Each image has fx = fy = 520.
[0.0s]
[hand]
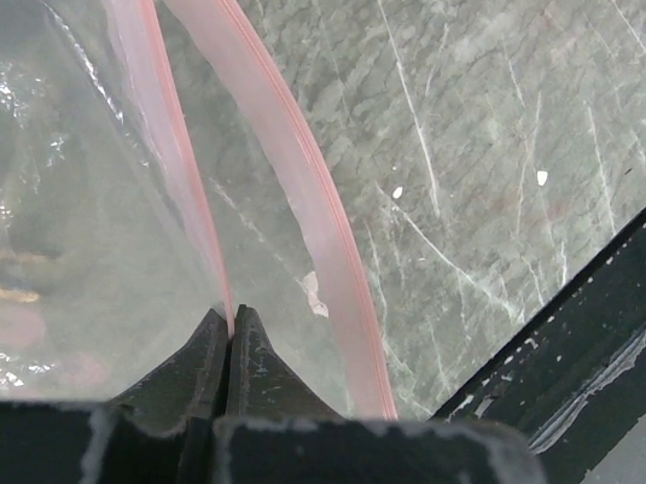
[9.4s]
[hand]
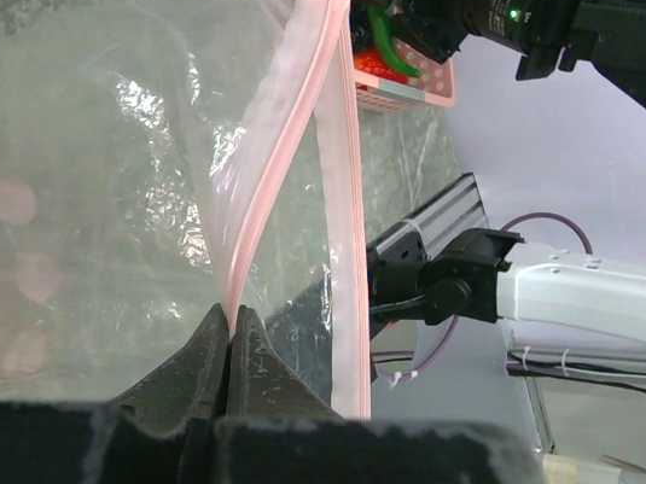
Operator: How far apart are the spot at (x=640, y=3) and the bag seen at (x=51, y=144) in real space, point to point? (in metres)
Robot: Around 0.394 m
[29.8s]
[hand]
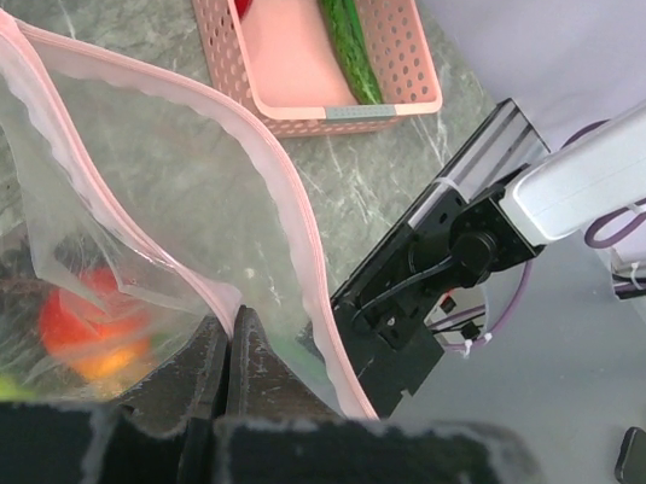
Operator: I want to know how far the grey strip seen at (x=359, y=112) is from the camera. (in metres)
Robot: Around 0.466 m
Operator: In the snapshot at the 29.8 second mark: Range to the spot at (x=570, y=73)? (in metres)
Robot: Around 0.664 m
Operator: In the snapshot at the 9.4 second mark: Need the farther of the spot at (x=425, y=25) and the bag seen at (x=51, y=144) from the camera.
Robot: The spot at (x=425, y=25)
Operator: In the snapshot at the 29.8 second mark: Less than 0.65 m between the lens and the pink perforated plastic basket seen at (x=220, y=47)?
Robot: Yes
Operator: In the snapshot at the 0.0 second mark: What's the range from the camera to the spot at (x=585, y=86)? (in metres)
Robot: Around 0.378 m
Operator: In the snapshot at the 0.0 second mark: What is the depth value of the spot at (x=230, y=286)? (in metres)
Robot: Around 0.309 m
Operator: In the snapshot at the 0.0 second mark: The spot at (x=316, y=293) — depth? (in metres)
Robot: Around 0.326 m
